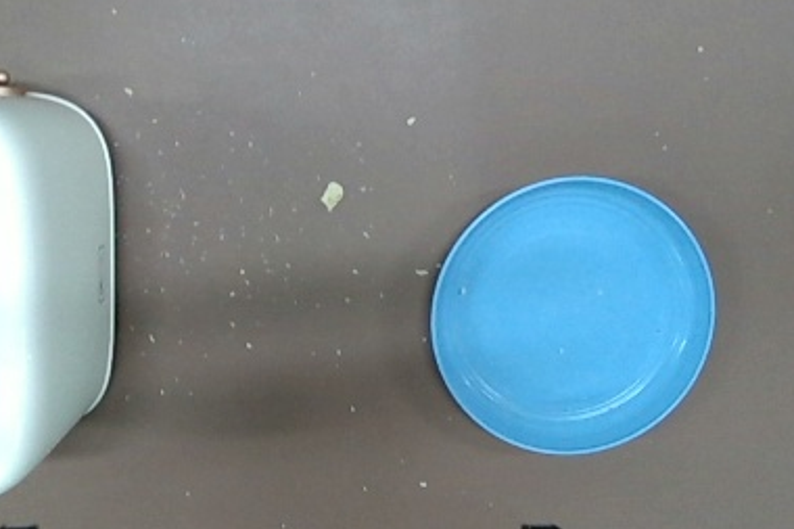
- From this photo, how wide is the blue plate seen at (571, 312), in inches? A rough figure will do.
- 8 in
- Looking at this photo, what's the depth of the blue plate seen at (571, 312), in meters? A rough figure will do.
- 0.58 m
